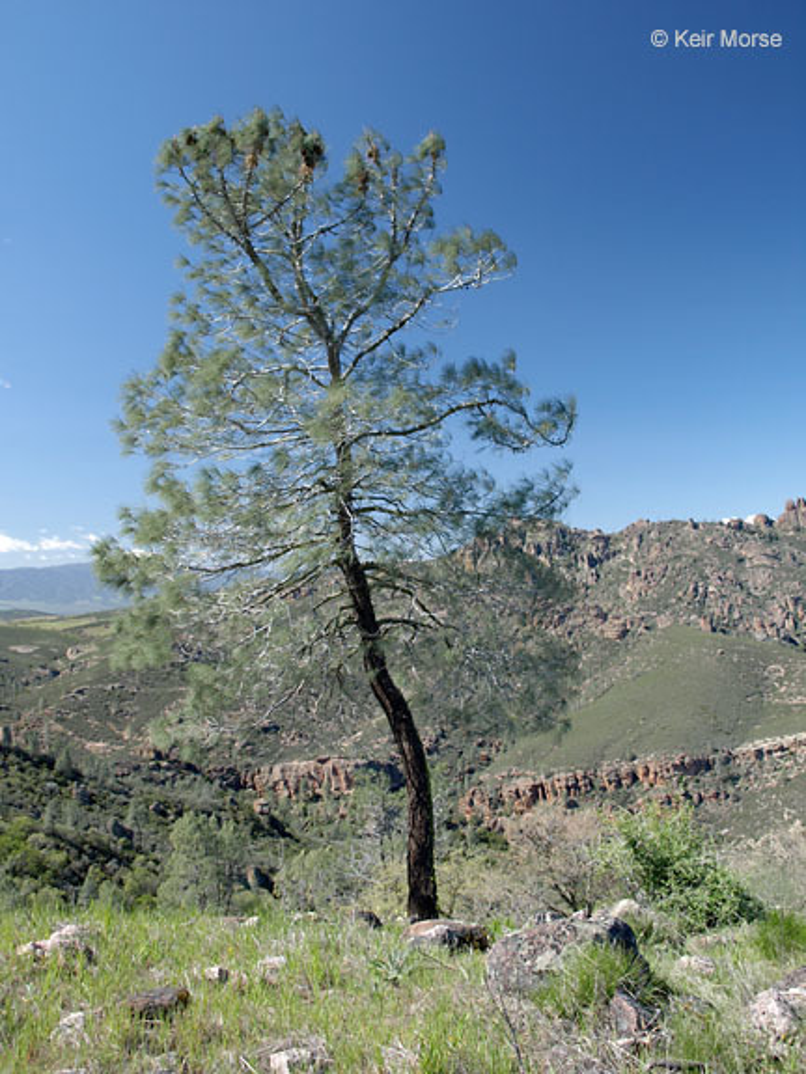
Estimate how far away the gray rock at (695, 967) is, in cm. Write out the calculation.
Opposite edges: (676, 962), (715, 969)
Actual span ≈ 16.7 cm
Span in pixels = √((715 - 676)² + (969 - 962)²) = 40 px
Focal length ≈ 620 px
Depth = focal length × actual span / span in pixels = 620 × 16.7 / 40 = 258.9 cm
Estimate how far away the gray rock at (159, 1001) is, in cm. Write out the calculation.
Opposite edges: (128, 1010), (190, 996)
Actual span ≈ 21.3 cm
Span in pixels = √((190 - 128)² + (1010 - 996)²) = 64 px
Depth = focal length × actual span / span in pixels = 620 × 21.3 / 64 = 206.3 cm
